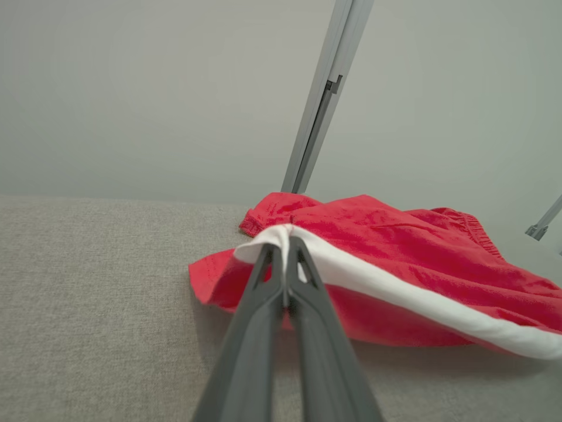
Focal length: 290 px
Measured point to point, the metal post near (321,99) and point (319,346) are 587 mm apart.
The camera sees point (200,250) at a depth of 238 mm.
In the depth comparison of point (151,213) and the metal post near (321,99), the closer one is point (151,213).
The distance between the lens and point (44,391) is 125 mm.
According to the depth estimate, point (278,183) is 659 mm from the camera.
